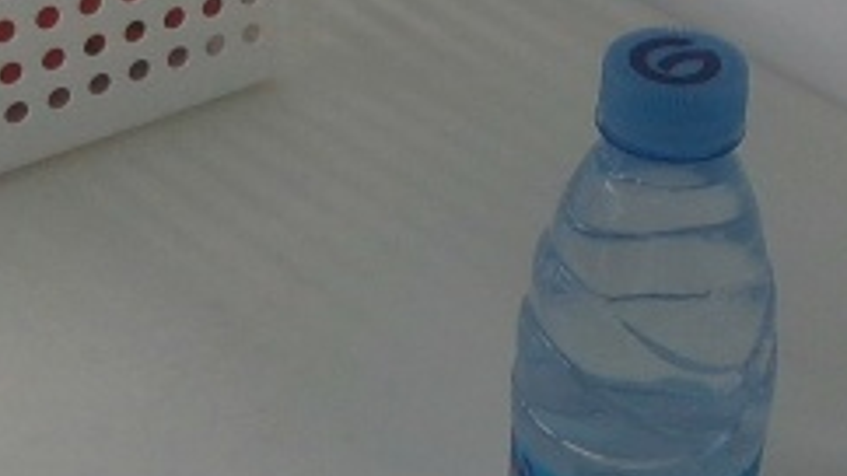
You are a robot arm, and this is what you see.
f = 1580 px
If you cut the picture in two and binned the half with the bottle at (649,316), which half, left or right, did you bin? right
Where would the bottle at (649,316) land, top or bottom, once the image is given a quarter-turn counterclockwise? top
If a lid made to fit the blue cap at (677,78) were put over the bottle at (649,316), would it be too small? yes
In the sentence 'the blue cap at (677,78) is ___ than the bottle at (649,316)', which word makes the sentence true, smaller or bigger? smaller
To keep the blue cap at (677,78) in view, which half of the photo should you cover, the left or right? left
